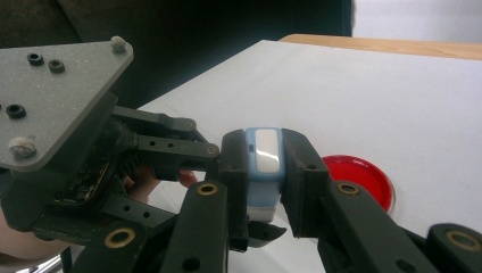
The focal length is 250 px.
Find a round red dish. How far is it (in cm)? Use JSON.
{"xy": [350, 168], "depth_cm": 21.9}
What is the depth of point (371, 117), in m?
0.284
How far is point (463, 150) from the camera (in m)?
0.217
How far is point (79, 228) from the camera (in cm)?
10.8
